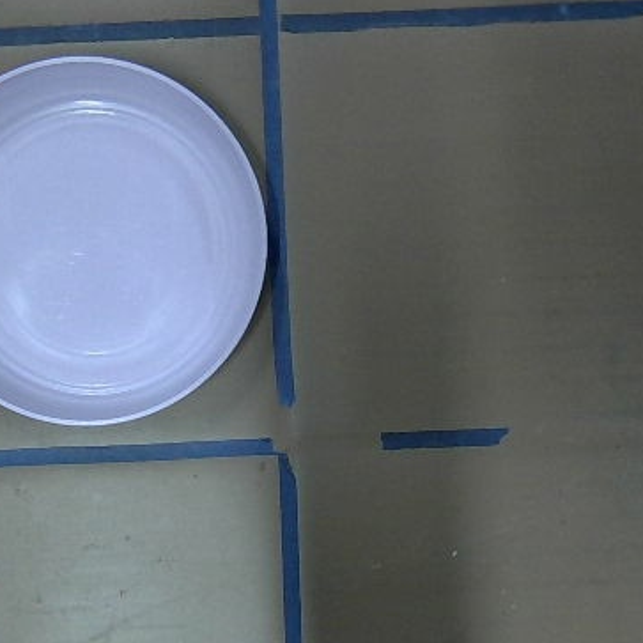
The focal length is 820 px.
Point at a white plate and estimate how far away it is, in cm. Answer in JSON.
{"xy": [85, 240], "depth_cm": 46.9}
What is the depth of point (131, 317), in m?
0.471
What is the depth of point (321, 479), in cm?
48.2
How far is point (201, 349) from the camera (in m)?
0.466
